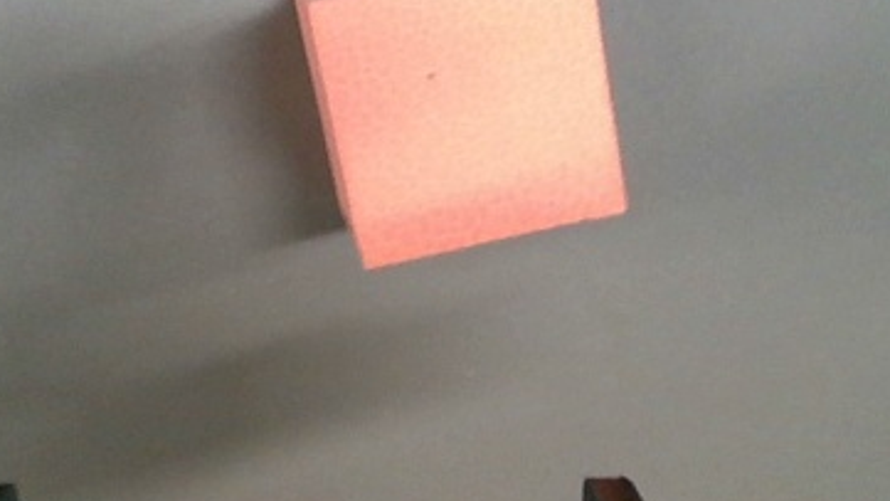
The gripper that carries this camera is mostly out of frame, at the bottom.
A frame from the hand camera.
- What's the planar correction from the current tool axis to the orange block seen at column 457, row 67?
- 1.2 inches right, 2.8 inches up
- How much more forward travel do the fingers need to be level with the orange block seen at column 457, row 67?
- Approximately 1.9 inches
